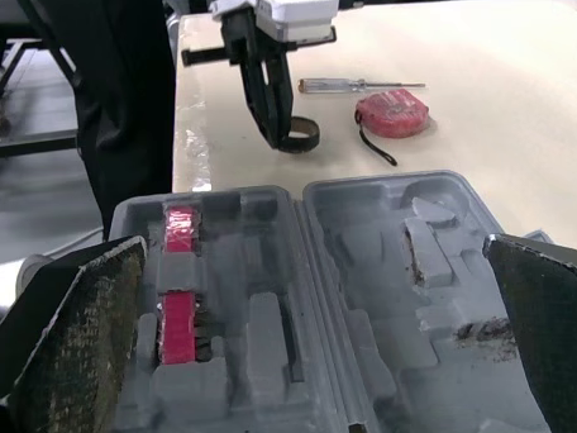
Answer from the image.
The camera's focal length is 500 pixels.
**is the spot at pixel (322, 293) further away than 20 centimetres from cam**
yes

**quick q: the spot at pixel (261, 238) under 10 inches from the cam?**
no

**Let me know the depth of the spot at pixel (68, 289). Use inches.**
2.6 inches

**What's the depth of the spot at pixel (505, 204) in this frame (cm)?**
35.9 centimetres

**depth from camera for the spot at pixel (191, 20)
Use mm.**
732 millimetres

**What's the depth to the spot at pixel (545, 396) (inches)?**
3.2 inches

